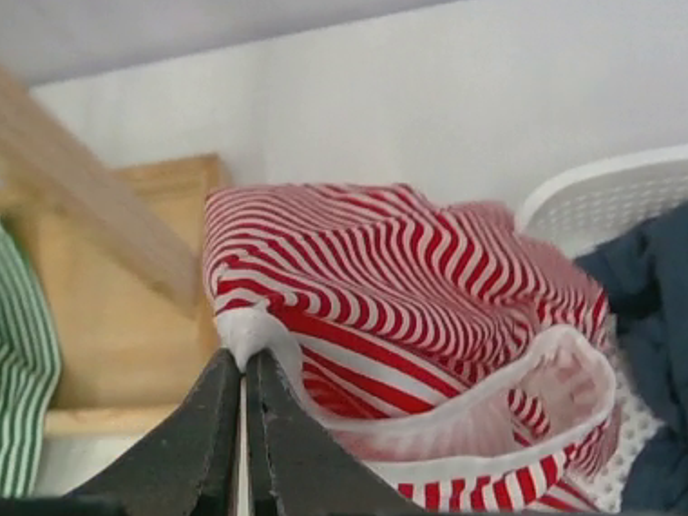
[request] Is the separation between the spot at <437, 143> and the camera under 60 inches? Answer yes or no.
[reply] yes
[request] Estimate how far from the lens the spot at <397, 75> is. (Unit: inches) A rough figure will do. Leave out the unit.
[reply] 26
[request] Let me know the depth of the spot at <47, 341>. (Unit: inches) A rough figure will do. Leave out the unit.
[reply] 24
[request] Camera-to-spot at <149, 402> range (inches)? A rough figure will do. Leave out the unit.
[reply] 23
[request] At what distance from the camera does the spot at <335, 87> appear (inches)? A rough figure will do. Leave out the unit.
[reply] 27
[request] What's the distance from my viewpoint to the spot at <145, 122> (inches)? A rough figure will do. Leave out the unit.
[reply] 27
[request] please estimate depth for the spot at <127, 131>
(Unit: inches) A rough figure will do. Leave out the unit.
[reply] 27
